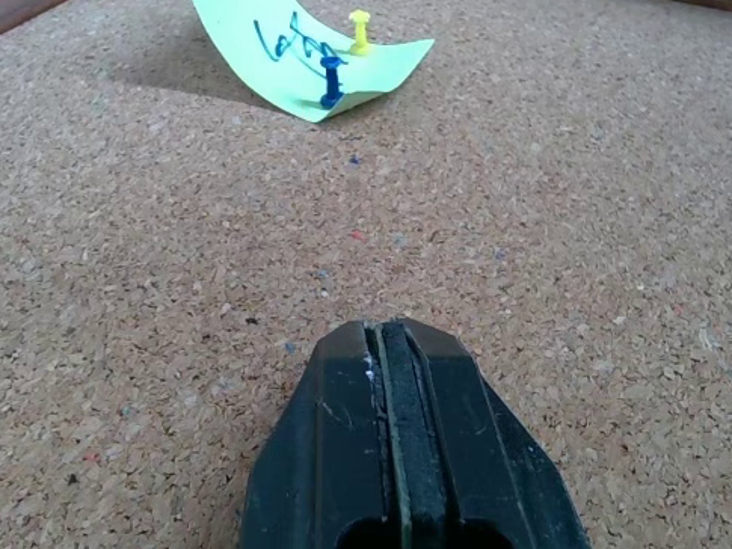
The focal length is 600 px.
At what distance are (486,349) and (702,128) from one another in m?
0.12

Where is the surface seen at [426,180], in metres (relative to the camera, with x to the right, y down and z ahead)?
(0.015, -0.024, 0.153)

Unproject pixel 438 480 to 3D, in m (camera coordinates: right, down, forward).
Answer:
(0.008, 0.022, 0.064)

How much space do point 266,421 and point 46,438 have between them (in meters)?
0.04

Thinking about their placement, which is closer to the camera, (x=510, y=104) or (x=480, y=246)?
(x=480, y=246)

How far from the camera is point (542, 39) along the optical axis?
219mm

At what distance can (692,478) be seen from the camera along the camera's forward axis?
0.327ft

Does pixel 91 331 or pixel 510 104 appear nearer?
pixel 91 331

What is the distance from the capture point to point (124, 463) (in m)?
0.09

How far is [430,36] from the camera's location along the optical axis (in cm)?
21.3

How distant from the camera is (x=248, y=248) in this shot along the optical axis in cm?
12.9

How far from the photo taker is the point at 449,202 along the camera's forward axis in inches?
5.80

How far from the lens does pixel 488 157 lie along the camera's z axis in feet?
0.53

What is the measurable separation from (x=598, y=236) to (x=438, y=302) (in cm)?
4.7

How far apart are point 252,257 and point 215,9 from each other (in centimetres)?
9.0

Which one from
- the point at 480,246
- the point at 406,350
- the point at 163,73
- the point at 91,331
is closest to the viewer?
the point at 406,350

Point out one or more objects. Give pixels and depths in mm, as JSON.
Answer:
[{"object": "blue pushpin", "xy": [332, 89], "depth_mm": 177}, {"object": "yellow pushpin", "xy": [359, 32], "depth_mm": 197}]

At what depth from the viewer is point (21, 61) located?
0.581 feet
